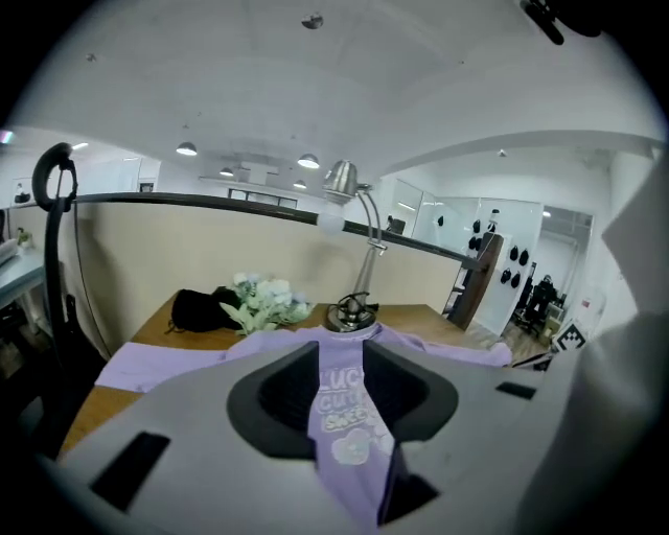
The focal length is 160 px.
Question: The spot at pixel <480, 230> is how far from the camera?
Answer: 2.49 metres

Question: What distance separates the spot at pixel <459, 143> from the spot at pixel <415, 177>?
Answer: 2.33 metres

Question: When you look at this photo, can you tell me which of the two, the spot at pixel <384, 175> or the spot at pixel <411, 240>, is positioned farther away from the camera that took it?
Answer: the spot at pixel <384, 175>

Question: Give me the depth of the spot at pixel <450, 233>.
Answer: 3.16 metres

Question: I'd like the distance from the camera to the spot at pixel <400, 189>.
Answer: 3.36 metres

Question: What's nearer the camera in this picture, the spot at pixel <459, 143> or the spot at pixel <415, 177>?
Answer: the spot at pixel <459, 143>

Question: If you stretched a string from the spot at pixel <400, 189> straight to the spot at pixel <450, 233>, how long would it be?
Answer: 1.54 metres

